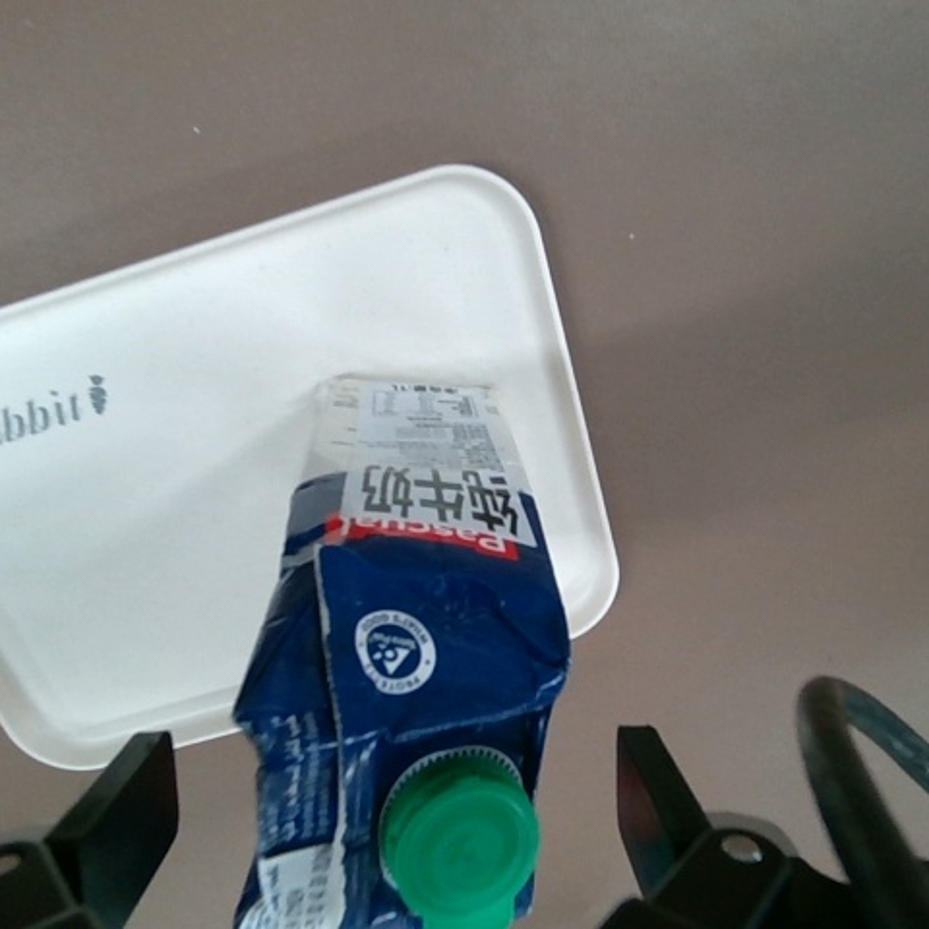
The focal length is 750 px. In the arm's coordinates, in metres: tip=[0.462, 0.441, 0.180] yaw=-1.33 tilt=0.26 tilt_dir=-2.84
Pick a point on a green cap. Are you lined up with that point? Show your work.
Green cap: at (461, 831)
Going straight down, the gripper lands at: (396, 740)
Gap right in the image: about 0.014 m
Gap up in the image: about 0.001 m
Image right, in the arm's axes = (cos(yaw), sin(yaw)) = (cos(-1.33), sin(-1.33)) = (0.238, -0.971)
Image up, in the arm's axes = (-sin(yaw), cos(yaw)) = (0.971, 0.238)
Move = gap right * image right + gap up * image up = 0.014 * (0.238, -0.971) + 0.001 * (0.971, 0.238) = (0.004, -0.013) m
Goal = tip + move = (0.462, 0.441) + (0.004, -0.013) = (0.466, 0.428) m
Length of the move = sqrt(0.004^2 + (-0.013)^2) = 0.014 m
Lined up (within 0.02 m)? 0.014 < 0.02, so yes
